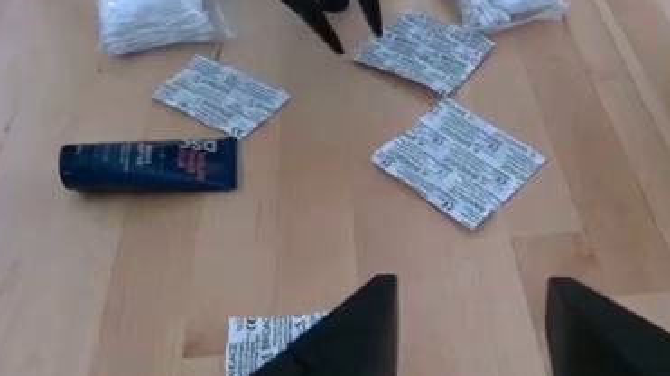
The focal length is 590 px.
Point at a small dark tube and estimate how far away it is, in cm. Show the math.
Location: (186, 163)
Edge pixels: (147, 142), (149, 191)
Size in the image = sqrt((149 - 147)^2 + (191 - 142)^2) = 49 px
Physical size: about 3.2 cm
Depth = focal length * physical size / size in the image = 590 * 3.2 / 49 = 38.5 cm
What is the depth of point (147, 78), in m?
0.44
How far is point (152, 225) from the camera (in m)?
0.36
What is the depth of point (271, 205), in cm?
36.9
